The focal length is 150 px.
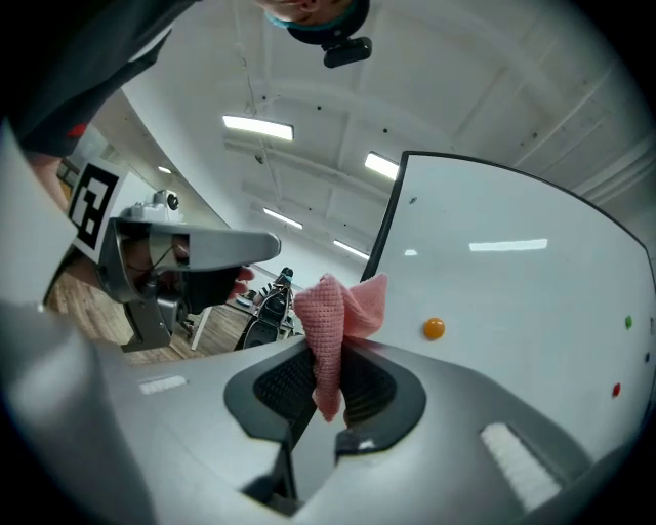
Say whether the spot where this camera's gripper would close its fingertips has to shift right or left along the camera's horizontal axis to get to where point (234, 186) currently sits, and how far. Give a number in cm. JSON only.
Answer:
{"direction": "left", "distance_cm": 262.1}

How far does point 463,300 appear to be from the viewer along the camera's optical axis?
206 mm

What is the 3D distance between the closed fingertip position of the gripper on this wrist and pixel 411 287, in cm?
20.6

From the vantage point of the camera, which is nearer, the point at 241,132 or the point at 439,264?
the point at 439,264

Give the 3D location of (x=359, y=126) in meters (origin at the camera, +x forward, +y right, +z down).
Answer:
(1.766, 0.409, -1.896)

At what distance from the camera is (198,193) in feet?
8.45

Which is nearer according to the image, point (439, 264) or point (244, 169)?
point (439, 264)

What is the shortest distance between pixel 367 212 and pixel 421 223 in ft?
10.30

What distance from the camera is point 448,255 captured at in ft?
0.80

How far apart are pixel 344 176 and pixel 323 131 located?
0.84 metres

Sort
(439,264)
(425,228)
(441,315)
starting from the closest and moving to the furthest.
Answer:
1. (441,315)
2. (439,264)
3. (425,228)

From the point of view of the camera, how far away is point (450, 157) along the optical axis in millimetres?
330

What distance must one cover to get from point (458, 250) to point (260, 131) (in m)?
2.28

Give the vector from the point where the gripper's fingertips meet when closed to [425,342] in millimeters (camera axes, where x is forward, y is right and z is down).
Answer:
(99, 158, 78)

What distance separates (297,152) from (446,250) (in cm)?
313.4

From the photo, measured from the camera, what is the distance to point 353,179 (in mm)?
2538

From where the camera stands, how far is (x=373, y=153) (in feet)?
4.52

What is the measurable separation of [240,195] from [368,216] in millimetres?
3715

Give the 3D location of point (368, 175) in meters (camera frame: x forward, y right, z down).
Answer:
(2.453, 0.664, -1.473)

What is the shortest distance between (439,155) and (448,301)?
0.42 metres

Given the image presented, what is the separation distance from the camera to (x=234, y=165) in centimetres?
316.7

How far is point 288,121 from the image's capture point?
1996 mm

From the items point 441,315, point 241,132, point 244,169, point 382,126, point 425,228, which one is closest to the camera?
point 441,315

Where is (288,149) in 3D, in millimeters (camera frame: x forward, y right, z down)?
(2515, -795, -2117)

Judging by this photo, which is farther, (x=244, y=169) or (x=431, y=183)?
(x=244, y=169)

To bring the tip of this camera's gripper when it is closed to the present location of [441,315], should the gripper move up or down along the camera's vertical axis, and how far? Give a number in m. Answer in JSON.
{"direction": "down", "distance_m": 0.036}

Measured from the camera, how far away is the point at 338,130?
1.93 metres
